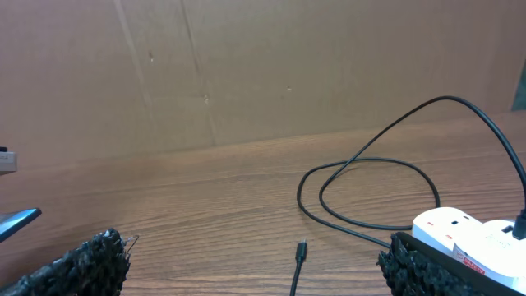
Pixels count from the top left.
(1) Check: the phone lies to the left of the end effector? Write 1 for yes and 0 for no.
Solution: 1
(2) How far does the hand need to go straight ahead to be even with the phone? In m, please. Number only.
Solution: 0.163
